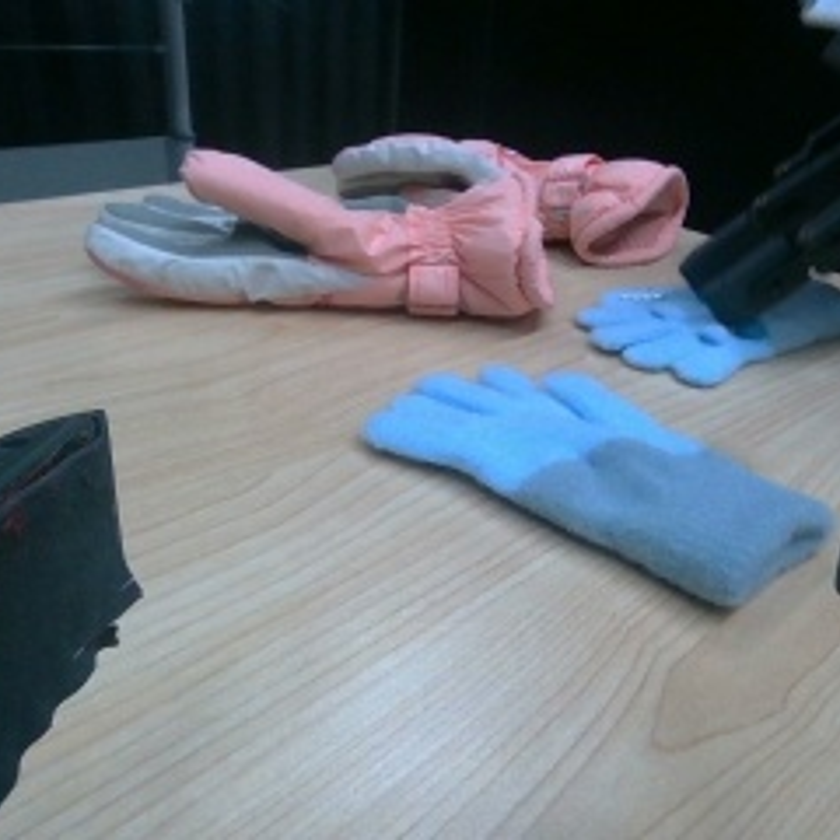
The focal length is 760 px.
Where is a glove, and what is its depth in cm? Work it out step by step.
Position in the image: (554, 446)
Opposite edges: (421, 384), (799, 559)
Span in the image = sqrt((799 - 421)**2 + (559 - 384)**2) = 417 px
True span ~ 13.0 cm
Depth = focal length * true span / span in the image = 760 * 13.0 / 417 = 23.7 cm
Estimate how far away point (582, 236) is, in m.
0.414
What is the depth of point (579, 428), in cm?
24.4
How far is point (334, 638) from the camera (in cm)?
17.6
